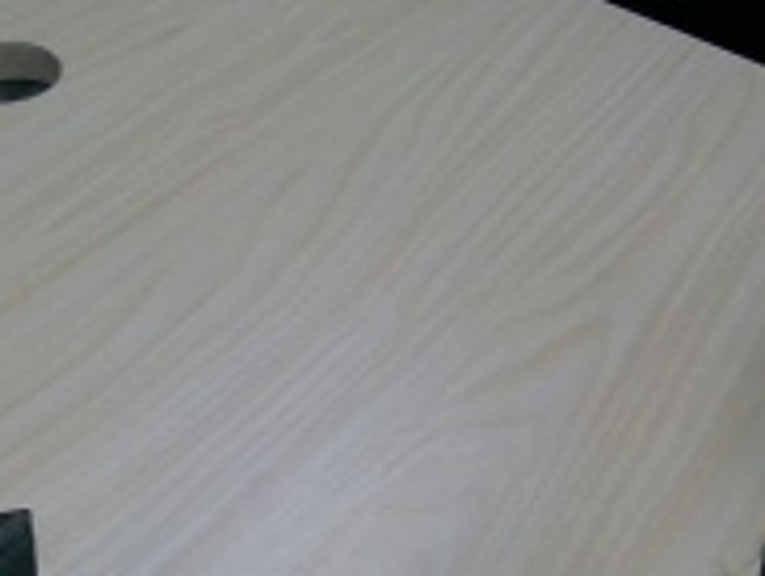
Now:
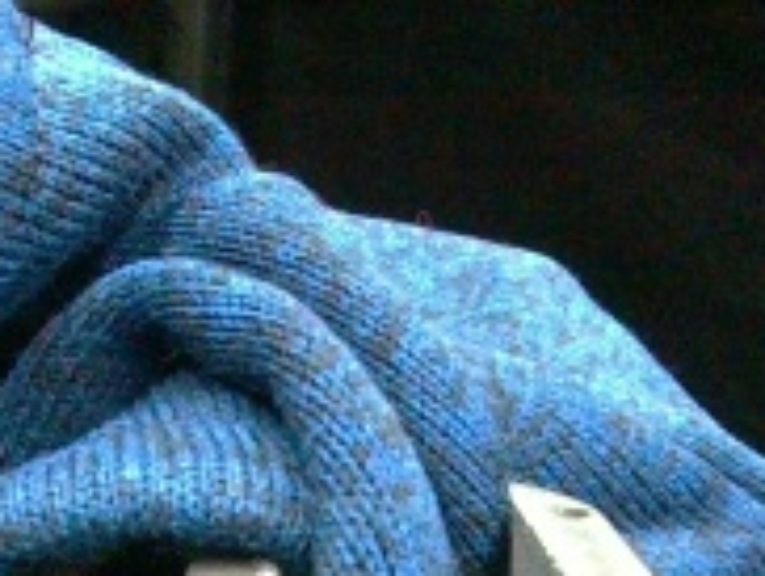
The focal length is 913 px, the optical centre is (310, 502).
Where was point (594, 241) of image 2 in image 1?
out of view
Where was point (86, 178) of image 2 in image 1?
out of view
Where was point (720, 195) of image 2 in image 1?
out of view
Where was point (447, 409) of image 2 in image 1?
out of view
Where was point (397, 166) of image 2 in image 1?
out of view
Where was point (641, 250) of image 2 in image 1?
out of view
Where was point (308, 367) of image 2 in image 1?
out of view
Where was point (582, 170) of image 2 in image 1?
out of view
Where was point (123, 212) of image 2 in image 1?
out of view
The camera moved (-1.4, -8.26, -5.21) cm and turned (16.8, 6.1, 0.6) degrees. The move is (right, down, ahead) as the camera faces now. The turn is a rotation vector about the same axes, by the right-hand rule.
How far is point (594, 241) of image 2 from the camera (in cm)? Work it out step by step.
Match in image 1: out of view, so can't triangulate
Estimated depth ≈ 110.3 cm
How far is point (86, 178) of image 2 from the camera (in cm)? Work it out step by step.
Match in image 1: out of view, so can't triangulate
Estimated depth ≈ 9.2 cm
